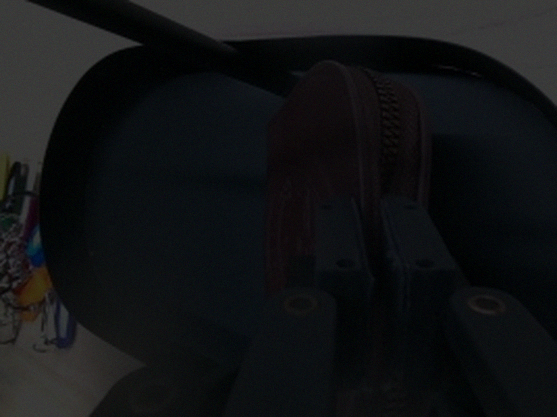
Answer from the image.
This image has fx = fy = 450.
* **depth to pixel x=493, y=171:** 15.3cm
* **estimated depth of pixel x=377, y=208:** 10.8cm
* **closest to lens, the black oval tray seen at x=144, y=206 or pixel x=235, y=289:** Pixel x=235, y=289
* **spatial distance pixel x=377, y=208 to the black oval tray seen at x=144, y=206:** 19.7cm
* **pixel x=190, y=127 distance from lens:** 25.4cm
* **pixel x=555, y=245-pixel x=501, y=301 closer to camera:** Pixel x=501, y=301
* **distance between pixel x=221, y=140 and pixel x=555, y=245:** 16.3cm
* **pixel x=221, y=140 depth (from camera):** 23.9cm
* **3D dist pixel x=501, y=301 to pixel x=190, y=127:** 21.2cm
